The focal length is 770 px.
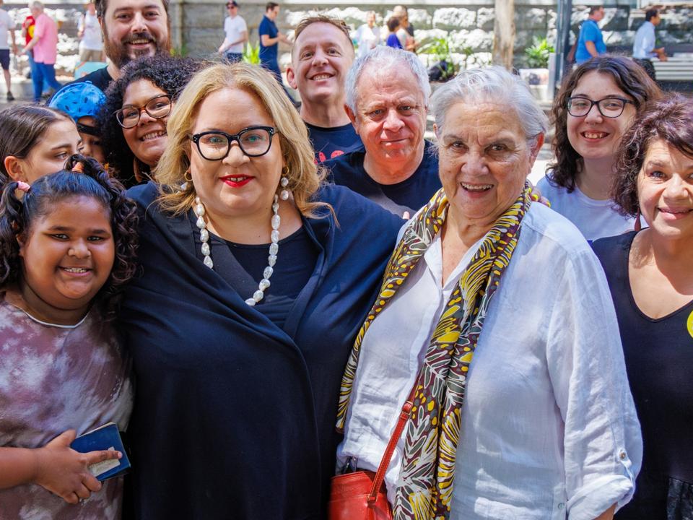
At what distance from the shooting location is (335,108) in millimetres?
4719

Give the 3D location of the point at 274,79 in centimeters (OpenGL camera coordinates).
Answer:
(-26, 64, -275)

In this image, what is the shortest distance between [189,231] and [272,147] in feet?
1.32

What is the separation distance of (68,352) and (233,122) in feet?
3.00

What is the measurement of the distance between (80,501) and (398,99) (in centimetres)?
223

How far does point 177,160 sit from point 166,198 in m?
0.14

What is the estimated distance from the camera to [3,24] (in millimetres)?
14446

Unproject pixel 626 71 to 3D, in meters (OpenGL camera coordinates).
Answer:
(1.23, 0.83, -3.46)

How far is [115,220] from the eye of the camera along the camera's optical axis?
250 cm

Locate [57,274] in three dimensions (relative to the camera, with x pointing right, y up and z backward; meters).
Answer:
(-0.89, -0.05, -2.35)

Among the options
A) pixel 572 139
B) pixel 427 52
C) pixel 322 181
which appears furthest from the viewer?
pixel 427 52

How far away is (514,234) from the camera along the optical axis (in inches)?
93.5

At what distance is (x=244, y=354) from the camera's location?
2.44 meters

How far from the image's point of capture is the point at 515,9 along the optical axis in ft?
56.1

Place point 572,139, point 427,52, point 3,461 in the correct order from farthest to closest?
point 427,52 > point 572,139 > point 3,461

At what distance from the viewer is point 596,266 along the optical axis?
2.30 meters

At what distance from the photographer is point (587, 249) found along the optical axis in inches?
91.6

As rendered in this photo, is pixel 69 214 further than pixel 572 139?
No

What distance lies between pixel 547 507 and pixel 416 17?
629 inches

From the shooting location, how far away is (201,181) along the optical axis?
2.60m

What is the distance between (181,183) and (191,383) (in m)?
0.74

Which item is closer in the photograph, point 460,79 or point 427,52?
point 460,79

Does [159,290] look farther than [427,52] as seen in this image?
No
